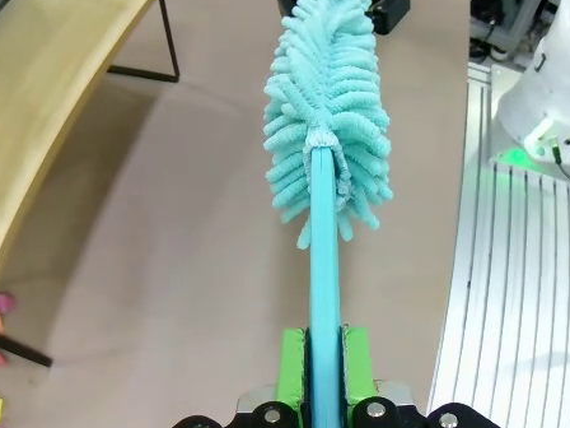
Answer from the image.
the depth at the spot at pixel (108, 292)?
48.0cm
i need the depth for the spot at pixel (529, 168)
73.0cm
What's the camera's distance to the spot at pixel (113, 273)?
49.0cm
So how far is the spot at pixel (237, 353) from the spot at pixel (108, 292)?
15.8cm
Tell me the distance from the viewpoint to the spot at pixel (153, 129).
57.8cm
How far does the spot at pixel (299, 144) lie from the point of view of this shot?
21.9cm
